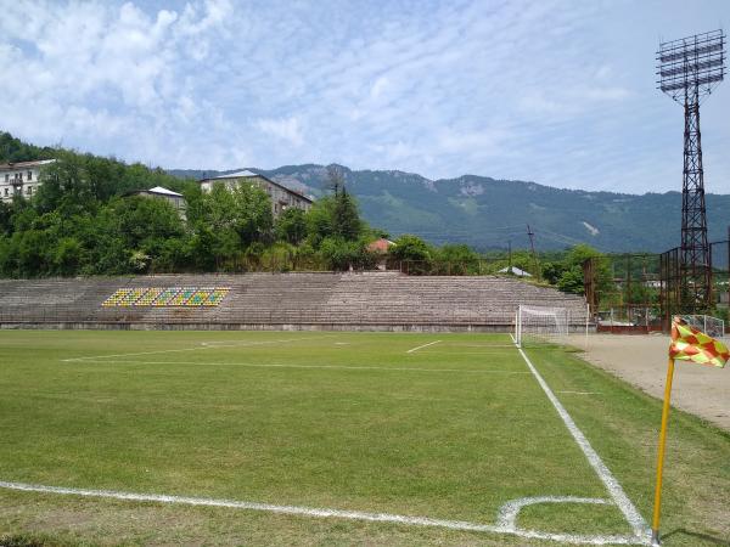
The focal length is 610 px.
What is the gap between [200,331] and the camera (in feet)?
157

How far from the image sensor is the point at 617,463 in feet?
21.2

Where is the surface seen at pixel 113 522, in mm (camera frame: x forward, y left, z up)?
(4605, 1891, -1872)

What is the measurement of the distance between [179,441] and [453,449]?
323 cm

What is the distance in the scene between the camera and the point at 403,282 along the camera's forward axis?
54.7m

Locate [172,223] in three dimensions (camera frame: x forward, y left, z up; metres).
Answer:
(78.88, 24.85, 6.51)

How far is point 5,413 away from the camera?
916 centimetres

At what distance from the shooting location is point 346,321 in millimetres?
48875

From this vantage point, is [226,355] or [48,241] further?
[48,241]

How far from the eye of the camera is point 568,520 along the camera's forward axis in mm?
4629

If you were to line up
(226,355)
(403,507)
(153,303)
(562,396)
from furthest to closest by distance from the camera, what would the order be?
(153,303) → (226,355) → (562,396) → (403,507)

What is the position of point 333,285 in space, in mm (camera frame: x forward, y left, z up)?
(56250, 2852, -1062)

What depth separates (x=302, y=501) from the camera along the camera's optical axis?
5059 mm

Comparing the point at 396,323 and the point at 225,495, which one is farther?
the point at 396,323

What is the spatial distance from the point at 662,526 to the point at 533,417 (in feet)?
15.3

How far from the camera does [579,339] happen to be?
35594 millimetres

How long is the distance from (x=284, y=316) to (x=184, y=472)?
4530 centimetres

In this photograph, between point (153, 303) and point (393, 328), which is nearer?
point (393, 328)

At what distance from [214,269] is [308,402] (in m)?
60.8

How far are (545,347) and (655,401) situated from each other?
1707cm

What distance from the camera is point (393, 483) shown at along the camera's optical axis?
18.3 feet

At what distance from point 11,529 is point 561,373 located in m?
14.4

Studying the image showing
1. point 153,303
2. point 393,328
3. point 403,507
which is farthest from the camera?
point 153,303
